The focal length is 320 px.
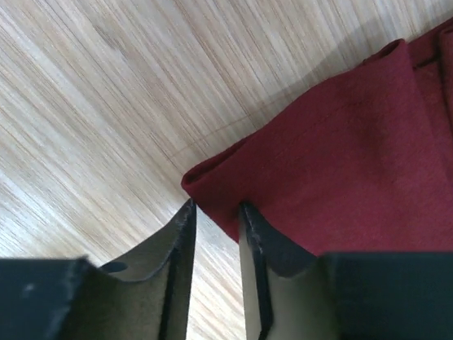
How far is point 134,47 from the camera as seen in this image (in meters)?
0.120

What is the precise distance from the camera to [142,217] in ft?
0.506

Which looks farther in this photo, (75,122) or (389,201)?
(389,201)

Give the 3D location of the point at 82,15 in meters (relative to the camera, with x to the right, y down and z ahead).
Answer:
(-0.052, -0.055, 0.114)

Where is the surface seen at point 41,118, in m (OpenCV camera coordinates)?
(-0.076, -0.021, 0.130)

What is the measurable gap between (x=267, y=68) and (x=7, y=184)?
0.411 ft

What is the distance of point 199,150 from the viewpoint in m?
0.140

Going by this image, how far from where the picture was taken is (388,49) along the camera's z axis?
0.121 m

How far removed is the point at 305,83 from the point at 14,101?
11.7 cm

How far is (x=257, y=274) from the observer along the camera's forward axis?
70 millimetres

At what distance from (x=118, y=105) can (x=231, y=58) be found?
0.049 metres

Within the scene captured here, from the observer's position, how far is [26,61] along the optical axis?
0.393ft

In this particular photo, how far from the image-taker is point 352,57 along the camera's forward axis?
0.125m

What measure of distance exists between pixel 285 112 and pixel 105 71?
0.072 m

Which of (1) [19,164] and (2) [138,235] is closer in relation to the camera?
(1) [19,164]

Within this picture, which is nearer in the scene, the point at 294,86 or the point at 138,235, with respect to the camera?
the point at 294,86

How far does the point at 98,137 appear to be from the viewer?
135mm

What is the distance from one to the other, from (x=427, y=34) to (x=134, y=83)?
0.376 ft

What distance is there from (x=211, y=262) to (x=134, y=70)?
4.05 inches

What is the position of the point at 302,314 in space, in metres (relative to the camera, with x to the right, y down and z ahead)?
(0.011, 0.021, 0.047)

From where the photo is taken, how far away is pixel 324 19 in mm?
119
